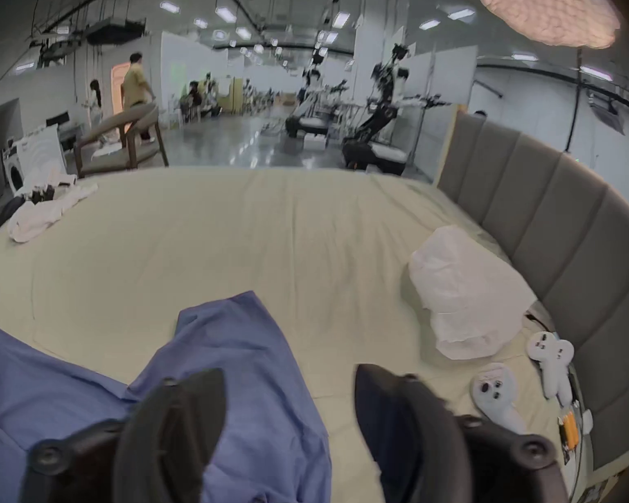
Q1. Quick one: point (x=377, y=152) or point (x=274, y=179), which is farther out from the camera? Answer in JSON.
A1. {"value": "point (x=377, y=152)"}

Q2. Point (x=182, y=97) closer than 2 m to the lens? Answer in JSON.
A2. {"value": false}

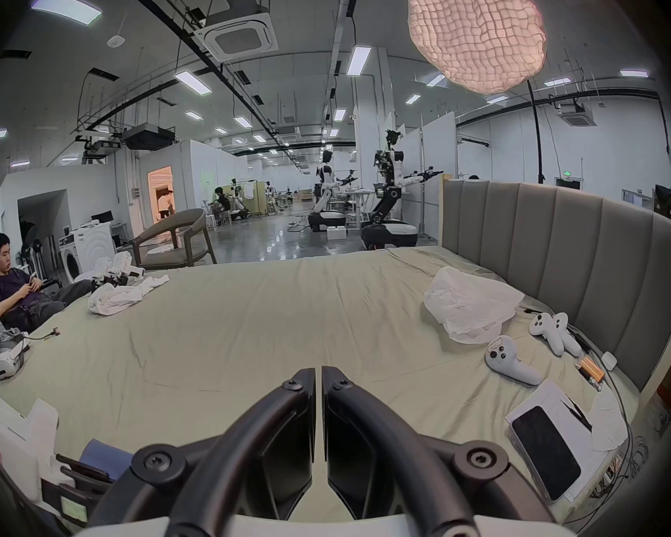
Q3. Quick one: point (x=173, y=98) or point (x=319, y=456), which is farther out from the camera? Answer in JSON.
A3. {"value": "point (x=173, y=98)"}

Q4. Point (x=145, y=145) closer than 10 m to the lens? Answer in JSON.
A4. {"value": true}

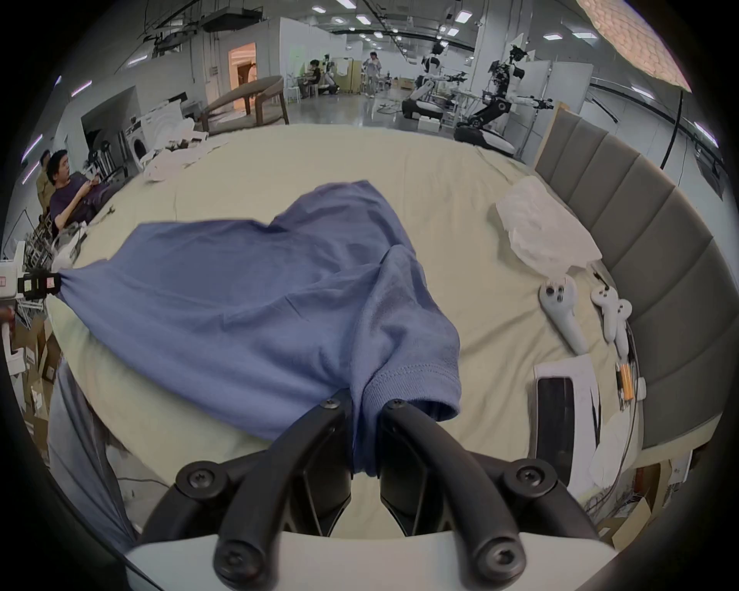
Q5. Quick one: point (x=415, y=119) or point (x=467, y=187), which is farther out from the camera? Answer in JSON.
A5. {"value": "point (x=415, y=119)"}

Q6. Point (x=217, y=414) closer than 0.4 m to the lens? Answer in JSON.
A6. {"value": true}

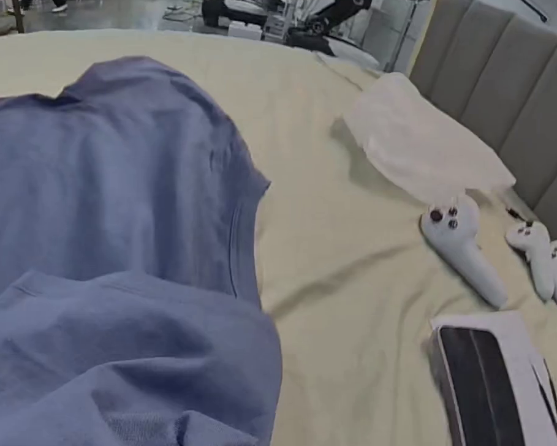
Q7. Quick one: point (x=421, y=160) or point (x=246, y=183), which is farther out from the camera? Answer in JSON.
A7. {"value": "point (x=421, y=160)"}

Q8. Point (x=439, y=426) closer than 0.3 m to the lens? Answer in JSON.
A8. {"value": true}

